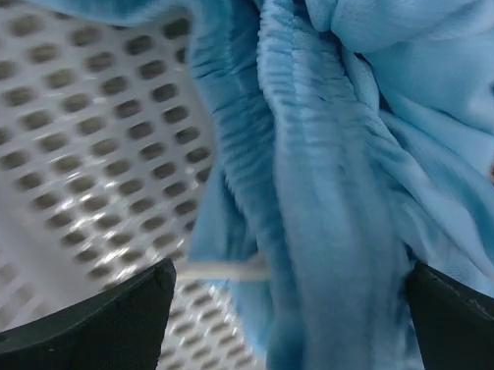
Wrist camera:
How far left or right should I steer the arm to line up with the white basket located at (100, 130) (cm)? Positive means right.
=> -7.8
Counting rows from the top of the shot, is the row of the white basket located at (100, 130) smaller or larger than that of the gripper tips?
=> smaller
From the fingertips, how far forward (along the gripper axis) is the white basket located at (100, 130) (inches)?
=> 1.8
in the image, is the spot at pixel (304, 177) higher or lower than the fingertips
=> higher
